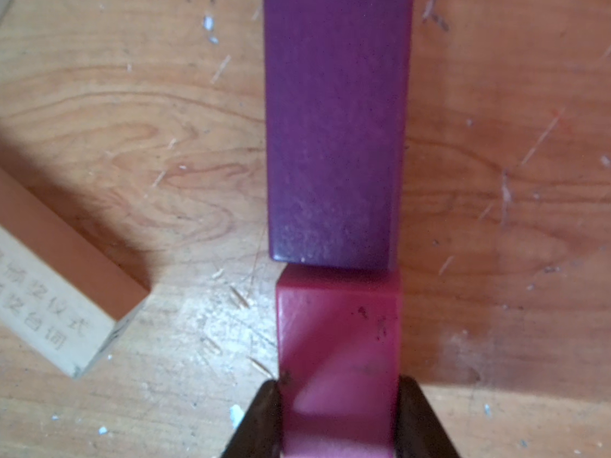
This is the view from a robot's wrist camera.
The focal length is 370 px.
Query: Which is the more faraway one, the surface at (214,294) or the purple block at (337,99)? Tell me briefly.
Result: the surface at (214,294)
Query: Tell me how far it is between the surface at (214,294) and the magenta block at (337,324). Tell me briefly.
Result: My estimate is 4.2 centimeters.
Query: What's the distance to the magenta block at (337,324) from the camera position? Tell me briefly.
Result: 8.3 centimeters, roughly.
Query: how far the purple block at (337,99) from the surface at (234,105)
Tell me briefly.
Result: About 3.2 centimeters, straight-line.
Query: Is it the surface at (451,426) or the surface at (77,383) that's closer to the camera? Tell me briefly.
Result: The surface at (451,426) is in front.
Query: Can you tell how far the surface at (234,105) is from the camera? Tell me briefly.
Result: About 9.1 centimeters.
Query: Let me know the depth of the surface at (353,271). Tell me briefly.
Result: The depth is 8.5 centimeters.
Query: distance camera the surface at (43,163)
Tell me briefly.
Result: Roughly 10.8 centimeters from the viewpoint.
